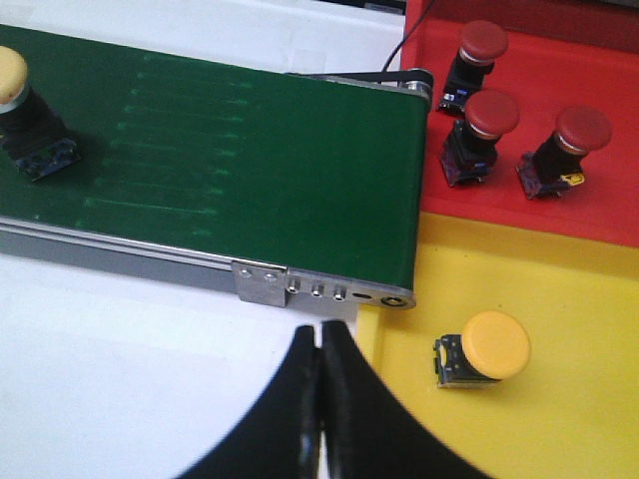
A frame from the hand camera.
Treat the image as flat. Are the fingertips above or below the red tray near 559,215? below
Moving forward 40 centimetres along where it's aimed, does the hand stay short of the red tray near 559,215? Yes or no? no
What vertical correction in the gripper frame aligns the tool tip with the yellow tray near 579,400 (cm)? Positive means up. -16
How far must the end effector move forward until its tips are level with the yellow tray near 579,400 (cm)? 18
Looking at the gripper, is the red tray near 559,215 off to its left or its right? right
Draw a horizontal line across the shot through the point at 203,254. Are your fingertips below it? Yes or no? yes
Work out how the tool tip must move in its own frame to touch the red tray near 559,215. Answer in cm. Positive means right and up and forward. (19, -6, 28)
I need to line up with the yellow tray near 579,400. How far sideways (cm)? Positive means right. 17
